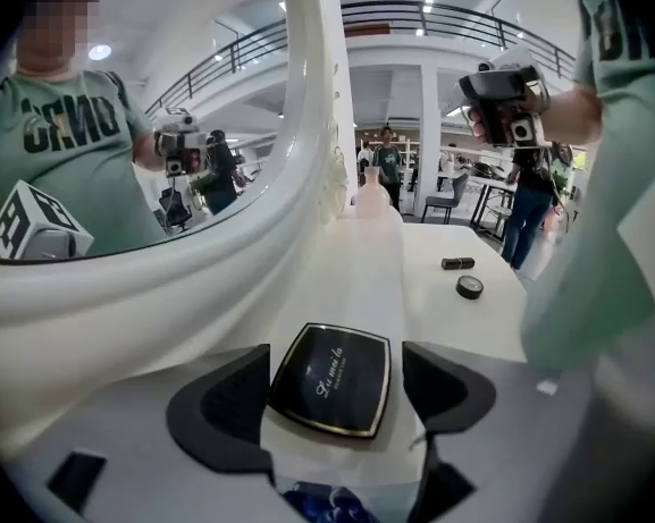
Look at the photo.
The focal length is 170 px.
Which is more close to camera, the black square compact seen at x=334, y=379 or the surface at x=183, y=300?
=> The surface at x=183, y=300 is closer to the camera.
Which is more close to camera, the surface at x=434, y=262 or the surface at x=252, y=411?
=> The surface at x=252, y=411 is closer to the camera.
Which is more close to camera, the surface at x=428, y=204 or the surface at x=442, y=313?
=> The surface at x=442, y=313 is closer to the camera.
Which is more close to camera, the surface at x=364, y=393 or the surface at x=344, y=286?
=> The surface at x=364, y=393 is closer to the camera.
